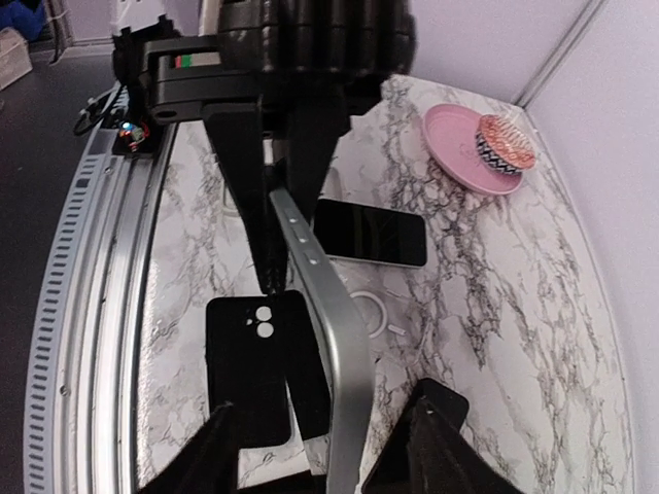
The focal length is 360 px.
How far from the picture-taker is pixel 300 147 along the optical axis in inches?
4.98

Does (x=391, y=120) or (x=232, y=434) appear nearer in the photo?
(x=232, y=434)

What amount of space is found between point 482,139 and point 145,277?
1.669 ft

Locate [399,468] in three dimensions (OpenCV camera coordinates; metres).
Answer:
(0.079, 0.227, 0.305)

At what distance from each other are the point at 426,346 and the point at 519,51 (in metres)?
0.68

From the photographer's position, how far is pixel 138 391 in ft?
0.97

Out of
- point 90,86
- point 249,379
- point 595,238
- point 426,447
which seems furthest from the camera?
point 595,238

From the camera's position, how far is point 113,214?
0.37 meters

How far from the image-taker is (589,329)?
1.475 ft

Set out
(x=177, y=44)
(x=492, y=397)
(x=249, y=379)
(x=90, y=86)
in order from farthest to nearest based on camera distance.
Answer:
(x=90, y=86) > (x=492, y=397) > (x=249, y=379) > (x=177, y=44)

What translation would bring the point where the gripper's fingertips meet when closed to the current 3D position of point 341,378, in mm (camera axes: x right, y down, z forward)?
(2, -30, -37)

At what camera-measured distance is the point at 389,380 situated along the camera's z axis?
35.6 cm

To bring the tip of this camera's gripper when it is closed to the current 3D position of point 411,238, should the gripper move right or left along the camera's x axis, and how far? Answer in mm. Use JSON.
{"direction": "right", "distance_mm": 110}

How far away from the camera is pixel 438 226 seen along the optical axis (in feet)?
1.54

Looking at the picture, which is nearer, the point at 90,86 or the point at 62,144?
the point at 62,144

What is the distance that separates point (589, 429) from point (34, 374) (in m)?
0.71

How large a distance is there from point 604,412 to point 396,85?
67.0 cm

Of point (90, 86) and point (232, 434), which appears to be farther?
point (90, 86)

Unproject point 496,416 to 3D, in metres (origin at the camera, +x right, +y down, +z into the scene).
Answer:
(0.211, 0.206, 0.358)

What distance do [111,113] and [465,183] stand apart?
540mm

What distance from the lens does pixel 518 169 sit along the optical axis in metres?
0.49

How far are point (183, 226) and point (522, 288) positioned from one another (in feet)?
1.51

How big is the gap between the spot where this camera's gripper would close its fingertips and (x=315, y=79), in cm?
11.4

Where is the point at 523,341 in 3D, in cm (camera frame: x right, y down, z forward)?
(27.2, 13.0, 41.4)

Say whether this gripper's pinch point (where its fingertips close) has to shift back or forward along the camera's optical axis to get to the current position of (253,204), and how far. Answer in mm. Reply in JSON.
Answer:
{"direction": "forward", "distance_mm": 35}

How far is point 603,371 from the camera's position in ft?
1.38

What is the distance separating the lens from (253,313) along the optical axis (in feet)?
1.17
